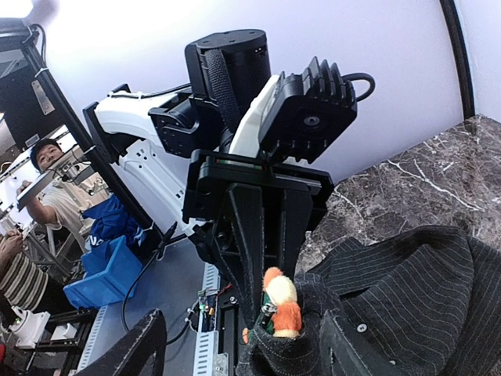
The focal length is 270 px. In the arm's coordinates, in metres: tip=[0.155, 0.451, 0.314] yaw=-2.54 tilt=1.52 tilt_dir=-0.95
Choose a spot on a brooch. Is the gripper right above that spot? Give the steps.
Brooch: pixel (268, 309)
Spot straight below the gripper: (263, 346)
Error right in the image ≈ 0.005 m
Error up in the image ≈ 0.017 m
Image right, in the arm's axes = (cos(yaw), sin(yaw)) = (cos(-2.54), sin(-2.54)) = (-0.824, -0.566)
Image up, in the arm's axes = (-sin(yaw), cos(yaw)) = (0.566, -0.824)
Move = error right × image right + error up × image up = 0.005 × (-0.824, -0.566) + 0.017 × (0.566, -0.824) = (0.006, -0.017) m
Goal = tip + move = (0.155, 0.451) + (0.006, -0.017) = (0.161, 0.434) m
Length of the move = √(0.006² + (-0.017)²) = 0.018 m
Lined up (within 0.02 m)? 0.018 < 0.02, so yes
